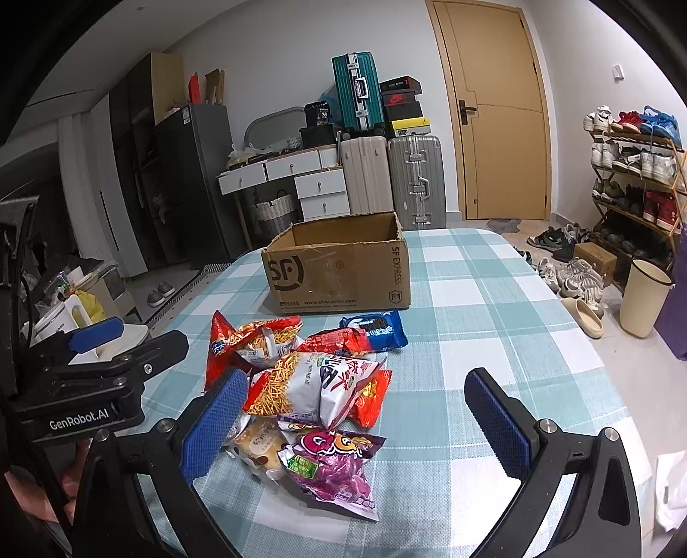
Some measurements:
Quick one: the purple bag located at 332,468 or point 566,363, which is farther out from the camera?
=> Point 566,363.
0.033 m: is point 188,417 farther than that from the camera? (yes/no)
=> Yes.
